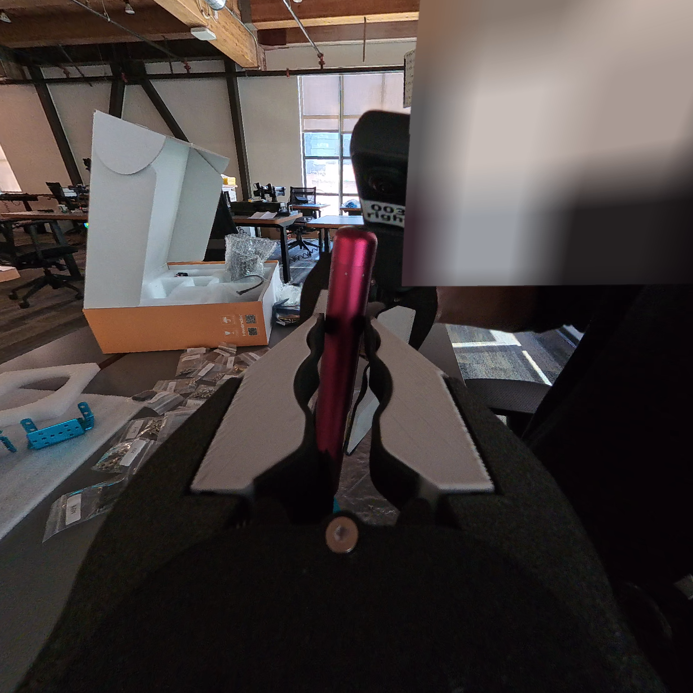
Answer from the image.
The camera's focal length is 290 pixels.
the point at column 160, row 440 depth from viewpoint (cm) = 33.8
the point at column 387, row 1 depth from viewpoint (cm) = 395.3
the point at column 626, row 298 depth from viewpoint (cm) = 27.4
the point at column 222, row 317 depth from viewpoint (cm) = 50.9
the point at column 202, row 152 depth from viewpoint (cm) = 63.9
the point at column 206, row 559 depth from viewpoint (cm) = 4.8
